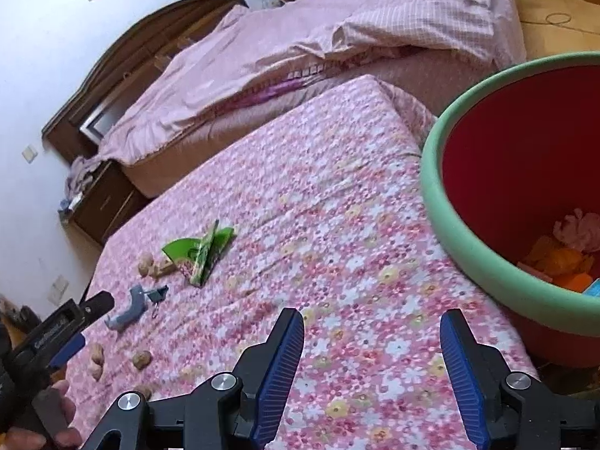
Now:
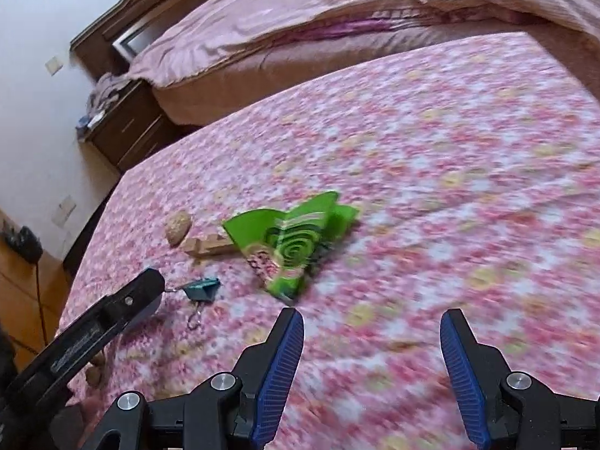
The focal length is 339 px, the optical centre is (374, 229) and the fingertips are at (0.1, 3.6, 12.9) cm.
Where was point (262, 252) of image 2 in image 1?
[186, 262]
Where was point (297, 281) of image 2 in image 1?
[201, 274]
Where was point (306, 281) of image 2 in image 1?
[207, 273]
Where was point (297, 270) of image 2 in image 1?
[201, 267]
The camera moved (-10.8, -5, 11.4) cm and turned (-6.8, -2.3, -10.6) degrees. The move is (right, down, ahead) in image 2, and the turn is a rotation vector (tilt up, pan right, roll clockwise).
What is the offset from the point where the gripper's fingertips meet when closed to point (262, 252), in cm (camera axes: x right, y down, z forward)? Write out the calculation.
Same point in image 1: (186, 262)
Lens distortion: large, but it mostly cancels out here
Corrected for the turn = (186, 262) rotated by (6.8, 2.3, 10.6) degrees = (204, 188)
Shift in y = 188 − 252 = -64 px
Pixels from centre = 188 − 229 = -41 px
Depth = (focal length × move down − pixels from centre × move ahead) ÷ shift = (339 × (-5) − (-41) × 11.4) ÷ (-64) = (-1695 − (-467.4)) ÷ (-64) = -1227.6 ÷ (-64) = 19.2 cm
Right of the camera ≈ -6.6 cm
Down from the camera ≈ 1.4 cm
From the fingertips = (right, down, depth) − fingertips = (-6.6, 1.4, 19.2) − (0.1, 3.6, 12.9) = (-6.7, -2.2, 6.3) cm
Between the fingers? no
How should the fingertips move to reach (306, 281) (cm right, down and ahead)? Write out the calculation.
Same point in image 1: (207, 273)
Lens distortion: too large to triangulate
Depth ≈ 18.1 cm
Right of the camera = (x − centre x) × depth ÷ focal length = (306 − 374) × 18.1 ÷ 339 = -3.6 cm
Down from the camera = (y − centre y) × depth ÷ focal length = (281 − 229) × 18.1 ÷ 339 = 2.8 cm
From the fingertips = (right, down, depth) − fingertips = (-3.6, 2.8, 18.1) − (0.1, 3.6, 12.9) = (-3.7, -0.8, 5.2) cm
Between the fingers? no
